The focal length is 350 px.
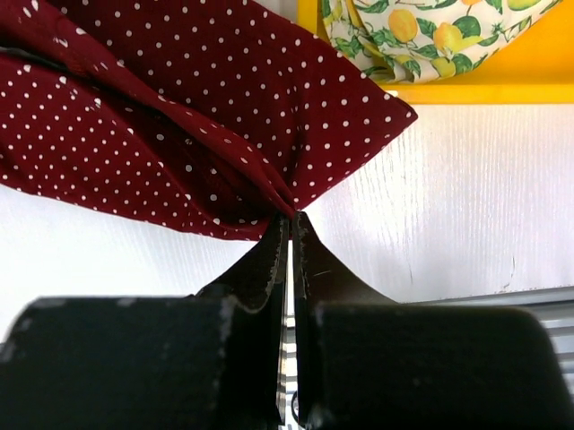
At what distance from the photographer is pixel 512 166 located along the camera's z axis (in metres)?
0.300

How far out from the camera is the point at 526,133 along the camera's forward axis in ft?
0.966

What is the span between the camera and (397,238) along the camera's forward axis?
0.316 meters

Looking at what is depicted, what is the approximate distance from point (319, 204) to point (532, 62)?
0.214m

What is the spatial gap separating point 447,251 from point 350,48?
20.2cm

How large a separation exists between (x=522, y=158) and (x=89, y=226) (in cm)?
40.9

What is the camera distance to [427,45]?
10.45 inches

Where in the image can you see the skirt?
[179, 90]

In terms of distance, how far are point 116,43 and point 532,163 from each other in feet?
1.175

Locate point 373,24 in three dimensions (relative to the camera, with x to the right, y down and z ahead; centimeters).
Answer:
(6.4, -13.5, 26.6)

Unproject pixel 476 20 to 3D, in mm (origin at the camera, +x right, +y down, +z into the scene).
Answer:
(143, -137, 262)

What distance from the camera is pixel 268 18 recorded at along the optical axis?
0.257 m

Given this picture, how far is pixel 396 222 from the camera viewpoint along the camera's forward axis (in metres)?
0.313

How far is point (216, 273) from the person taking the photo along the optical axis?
12.97 inches

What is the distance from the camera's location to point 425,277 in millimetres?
321
